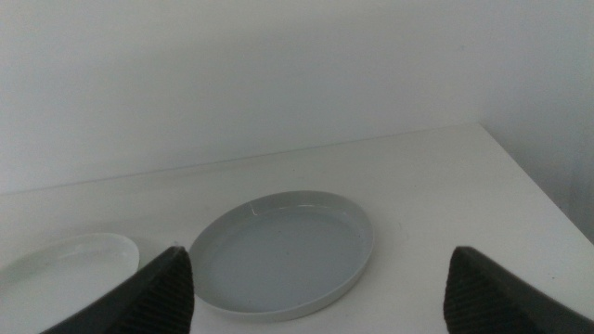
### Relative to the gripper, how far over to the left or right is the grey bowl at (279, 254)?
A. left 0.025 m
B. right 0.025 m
A. left 0.025 m

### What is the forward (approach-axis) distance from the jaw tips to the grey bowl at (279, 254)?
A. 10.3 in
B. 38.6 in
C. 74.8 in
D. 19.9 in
A. 10.3 in

